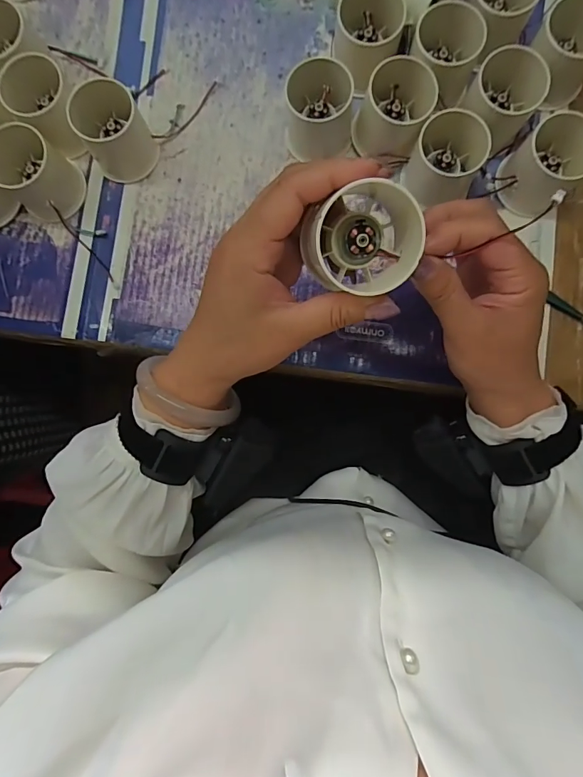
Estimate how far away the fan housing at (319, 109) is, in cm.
33.4
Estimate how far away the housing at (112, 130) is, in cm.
33.5
